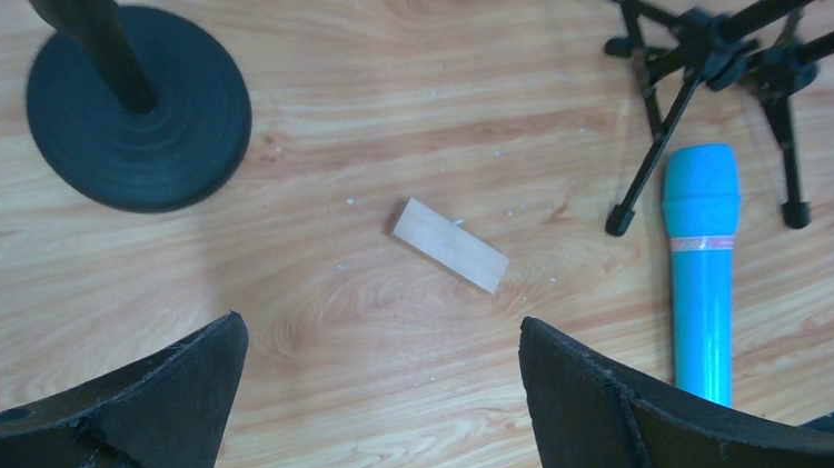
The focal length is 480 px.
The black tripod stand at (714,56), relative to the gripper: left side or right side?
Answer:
right
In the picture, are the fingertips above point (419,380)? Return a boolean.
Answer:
true
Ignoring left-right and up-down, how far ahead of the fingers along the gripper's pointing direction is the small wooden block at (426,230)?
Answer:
about 12.1cm
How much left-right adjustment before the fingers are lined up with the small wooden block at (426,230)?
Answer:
right 2.6cm
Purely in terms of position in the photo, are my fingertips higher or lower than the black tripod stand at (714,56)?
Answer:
lower
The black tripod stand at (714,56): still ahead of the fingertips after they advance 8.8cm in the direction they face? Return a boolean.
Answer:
true
